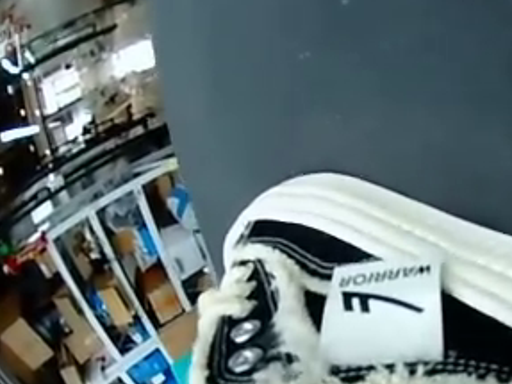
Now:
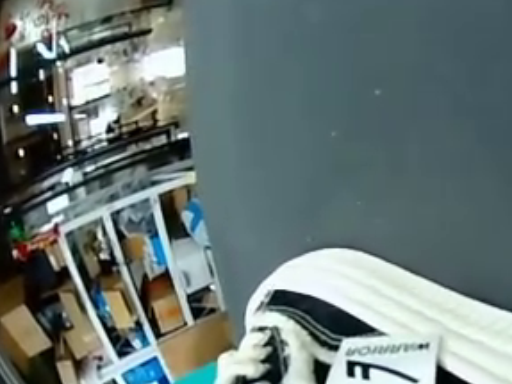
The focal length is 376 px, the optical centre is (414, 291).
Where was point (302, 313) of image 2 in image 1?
[287, 242]
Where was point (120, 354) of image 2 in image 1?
[122, 351]
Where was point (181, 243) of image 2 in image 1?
[169, 231]
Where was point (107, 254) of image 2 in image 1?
[98, 253]
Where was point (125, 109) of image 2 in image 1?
[99, 109]
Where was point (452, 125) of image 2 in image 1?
[424, 13]
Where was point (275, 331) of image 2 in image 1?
[259, 263]
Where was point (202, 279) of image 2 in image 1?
[195, 263]
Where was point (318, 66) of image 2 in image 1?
out of view
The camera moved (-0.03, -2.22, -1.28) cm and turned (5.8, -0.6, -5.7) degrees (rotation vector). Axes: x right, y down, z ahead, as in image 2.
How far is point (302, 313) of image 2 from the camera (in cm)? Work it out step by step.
Same point in image 1: (287, 242)
Lens distortion: too large to triangulate
Estimated depth ≈ 16.5 cm
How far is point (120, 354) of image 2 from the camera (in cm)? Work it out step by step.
Same point in image 1: (122, 351)
Lens distortion: too large to triangulate
Estimated depth ≈ 216.3 cm
